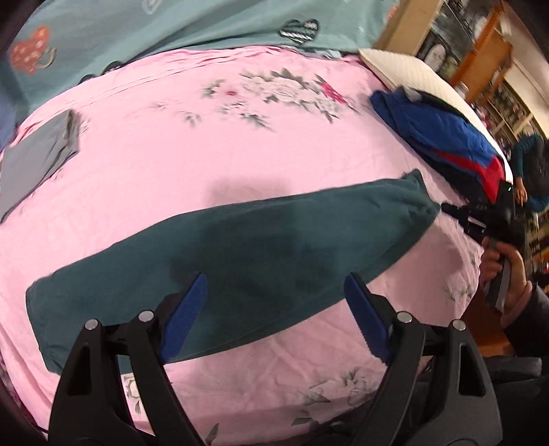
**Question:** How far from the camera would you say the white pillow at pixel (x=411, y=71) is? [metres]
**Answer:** 0.478 metres.

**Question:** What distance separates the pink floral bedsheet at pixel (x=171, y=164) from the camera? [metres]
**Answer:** 0.263 metres.

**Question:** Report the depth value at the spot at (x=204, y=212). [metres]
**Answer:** 0.238 metres.

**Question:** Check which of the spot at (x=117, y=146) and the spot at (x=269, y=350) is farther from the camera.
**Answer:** The spot at (x=117, y=146).

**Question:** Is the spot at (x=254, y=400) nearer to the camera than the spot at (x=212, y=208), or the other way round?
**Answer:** The spot at (x=254, y=400).

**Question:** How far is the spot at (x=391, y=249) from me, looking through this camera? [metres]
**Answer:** 0.270 metres.

